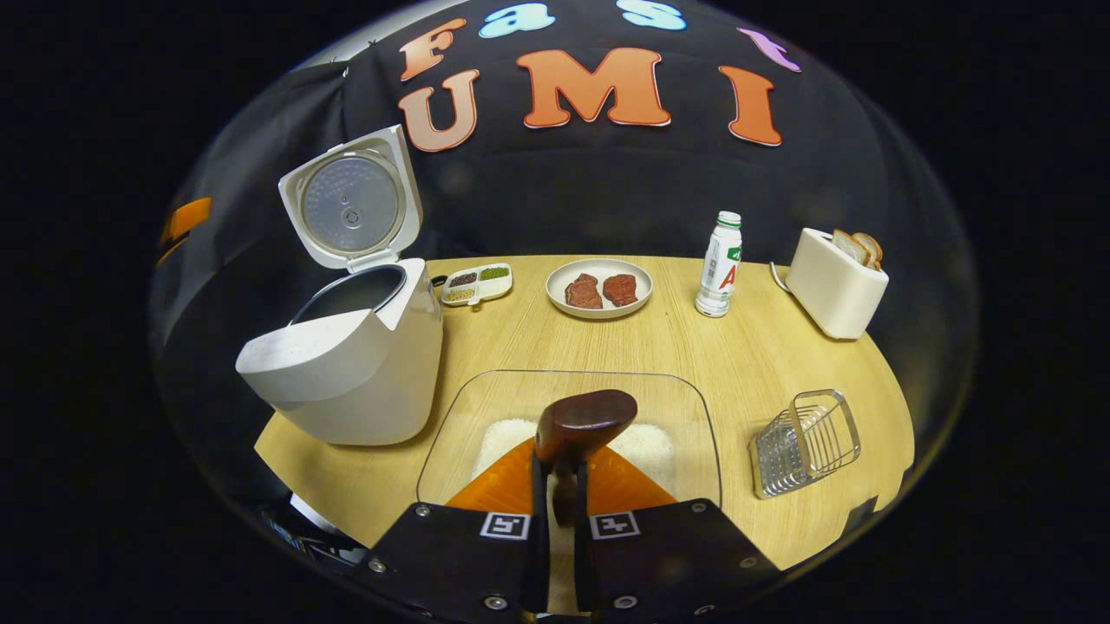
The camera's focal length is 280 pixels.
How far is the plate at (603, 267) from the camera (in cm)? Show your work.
True size ≈ 21.4 cm
Edge pixels: (546, 289), (652, 289)
Size in pixels = 652 - 546 = 106 px
Distance = focal length · true size / size in pixels = 280 · 21.4 / 106 = 56.5 cm
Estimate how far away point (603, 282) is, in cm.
56.9
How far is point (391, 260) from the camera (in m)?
0.404
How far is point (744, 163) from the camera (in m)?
0.477
